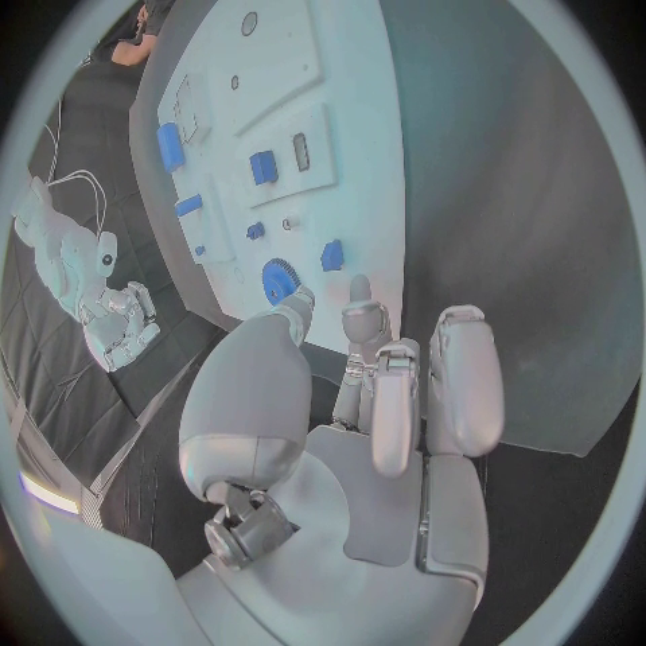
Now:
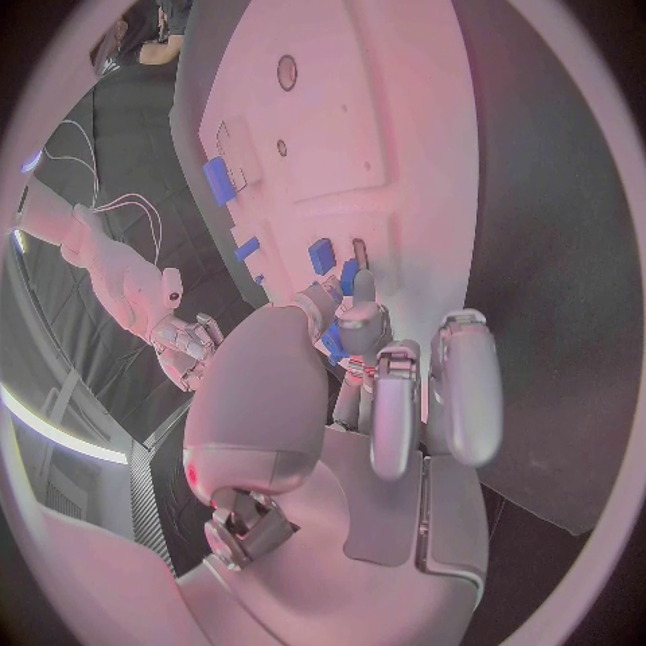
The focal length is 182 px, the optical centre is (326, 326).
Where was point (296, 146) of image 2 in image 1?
[248, 75]
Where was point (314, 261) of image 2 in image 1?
[255, 171]
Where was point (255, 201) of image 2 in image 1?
[201, 157]
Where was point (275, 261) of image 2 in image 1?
[216, 217]
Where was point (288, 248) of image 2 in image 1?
[230, 194]
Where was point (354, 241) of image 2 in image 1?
[295, 138]
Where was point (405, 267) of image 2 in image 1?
[343, 149]
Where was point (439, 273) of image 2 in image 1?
[375, 142]
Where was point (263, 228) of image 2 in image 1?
[206, 182]
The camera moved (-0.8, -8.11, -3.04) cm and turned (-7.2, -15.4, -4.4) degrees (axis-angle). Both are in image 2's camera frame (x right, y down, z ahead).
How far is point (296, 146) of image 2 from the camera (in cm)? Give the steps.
Same point in image 1: (248, 75)
Lens distortion: too large to triangulate
Estimated depth ≈ 11.3 cm
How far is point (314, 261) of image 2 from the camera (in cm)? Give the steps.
Same point in image 1: (255, 171)
Lens distortion: too large to triangulate
Estimated depth ≈ 15.2 cm
